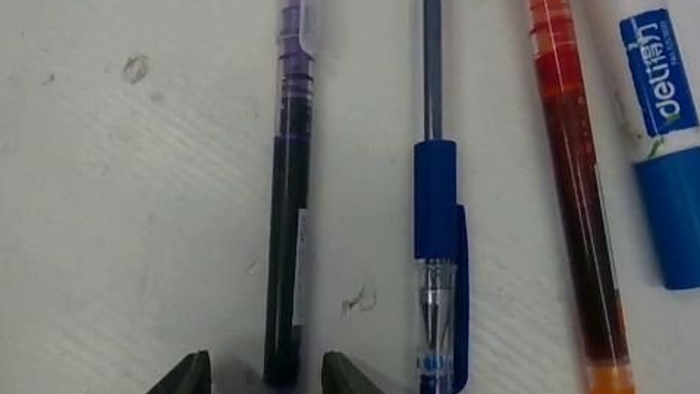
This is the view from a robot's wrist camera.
1. I need to line up with the orange-red pen at (575, 174). How far sideways, in inches? Reply in plain English.
The TCP must translate sideways to align with the orange-red pen at (575, 174), by 2.9 inches right.
2. Fingertips to the blue cap: how far, in inches? Reply in plain English.
The blue cap lies roughly 4.0 inches from the fingertips.
3. What left-right shift would put the TCP in line with the blue pen at (438, 203), in inches? Reply in plain English.
In the left-right direction, the blue pen at (438, 203) is displaced from the claw by 1.7 inches right.
4. How far forward must the end effector still travel before its fingertips draw level with the blue pen at (438, 203), in inches? Reply in plain English.
The gripper's remaining advance to be level with the blue pen at (438, 203) is 0.8 inches.
5. How far away along the pointing direction is the orange-red pen at (575, 174) from the gripper fingertips, in inches? Reply in plain English.
Projected onto the approach axis, the distance from the fingertips to the orange-red pen at (575, 174) comes to 0.8 inches.
